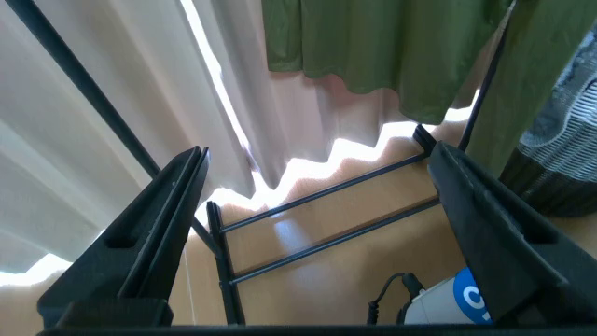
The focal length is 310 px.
At what distance from the camera does the spot at [118, 55] appear? Use cm. Round it. Just the number.
59

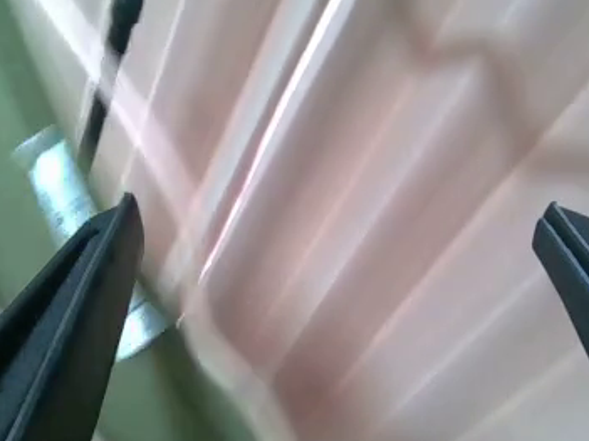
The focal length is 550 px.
At what distance from the camera does the spot at [547, 0] appear? Use cm. Round it. Just the number.
52

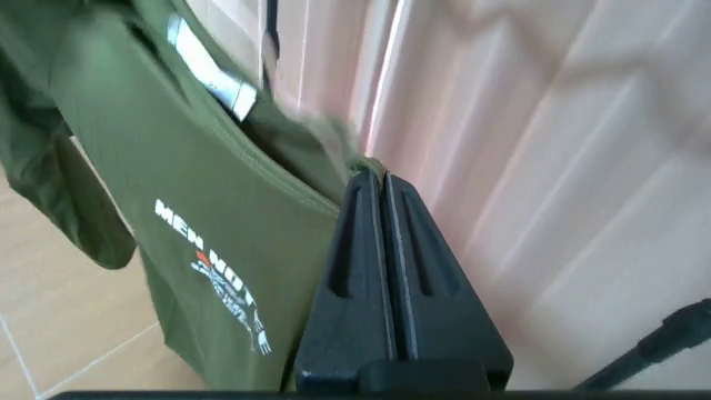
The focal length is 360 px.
At what distance from the camera does the spot at [573, 340] appear? Use cm. Round it. Just the number.
76

